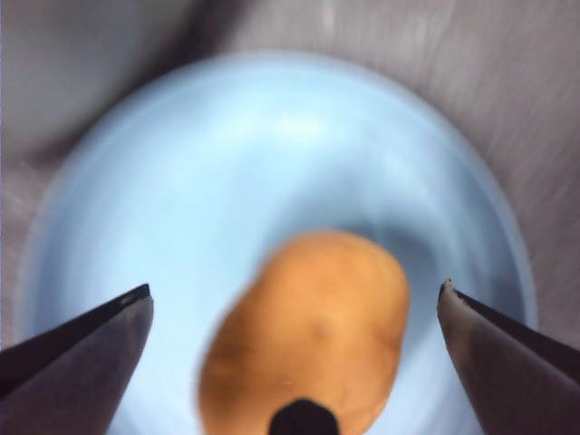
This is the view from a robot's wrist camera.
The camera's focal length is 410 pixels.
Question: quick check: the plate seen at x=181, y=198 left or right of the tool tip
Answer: The plate seen at x=181, y=198? left.

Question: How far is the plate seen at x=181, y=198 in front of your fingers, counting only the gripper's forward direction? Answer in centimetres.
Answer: 6.4 centimetres from the fingertips.

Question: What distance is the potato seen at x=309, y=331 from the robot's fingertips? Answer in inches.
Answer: Roughly 0.7 inches.

